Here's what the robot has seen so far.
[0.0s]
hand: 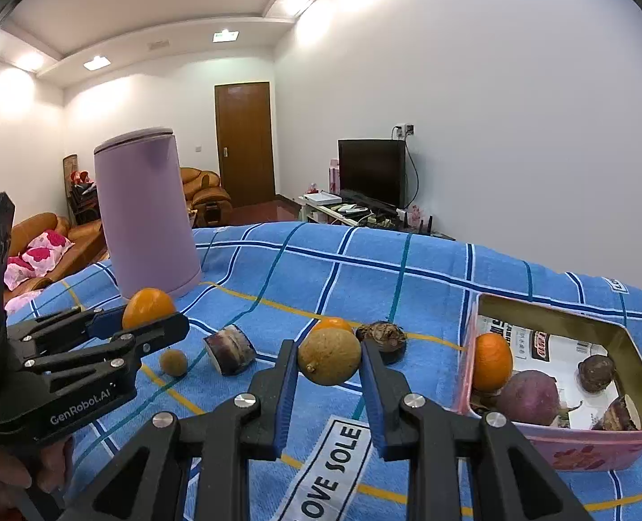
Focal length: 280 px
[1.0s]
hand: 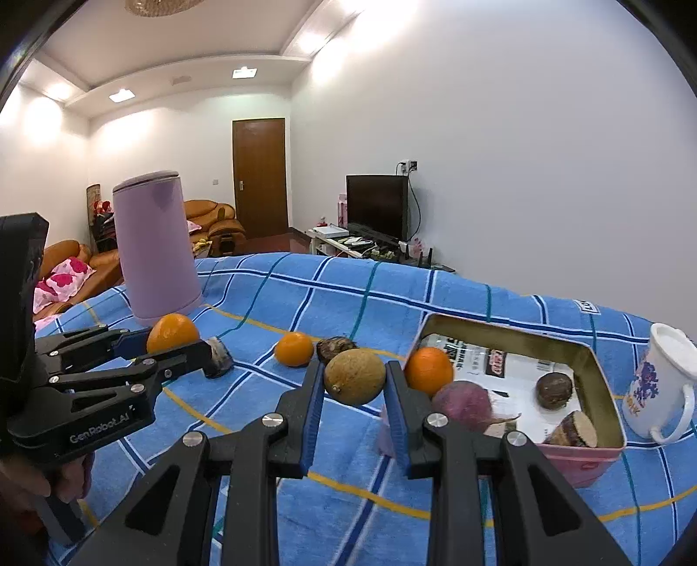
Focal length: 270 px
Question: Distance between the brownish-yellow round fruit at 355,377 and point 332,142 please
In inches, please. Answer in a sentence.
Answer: The brownish-yellow round fruit at 355,377 and point 332,142 sit about 120.2 in from each other.

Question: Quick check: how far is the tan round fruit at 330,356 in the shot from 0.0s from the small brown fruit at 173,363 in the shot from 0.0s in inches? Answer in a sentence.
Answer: The tan round fruit at 330,356 in the shot from 0.0s and the small brown fruit at 173,363 in the shot from 0.0s sit about 7.0 in from each other.

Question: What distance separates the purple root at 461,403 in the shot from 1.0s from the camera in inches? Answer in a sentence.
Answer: The range from the camera to the purple root at 461,403 in the shot from 1.0s is 6.4 in.

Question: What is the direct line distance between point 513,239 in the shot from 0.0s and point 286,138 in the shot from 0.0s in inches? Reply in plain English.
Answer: Straight-line distance, point 513,239 in the shot from 0.0s to point 286,138 in the shot from 0.0s: 134.6 in.

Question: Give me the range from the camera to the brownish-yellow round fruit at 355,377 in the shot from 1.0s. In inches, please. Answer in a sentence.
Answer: The brownish-yellow round fruit at 355,377 in the shot from 1.0s is at a depth of 4.2 in.

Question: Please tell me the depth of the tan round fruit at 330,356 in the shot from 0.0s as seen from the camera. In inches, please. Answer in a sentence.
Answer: Seen from the camera, the tan round fruit at 330,356 in the shot from 0.0s lies at a depth of 4.1 in.

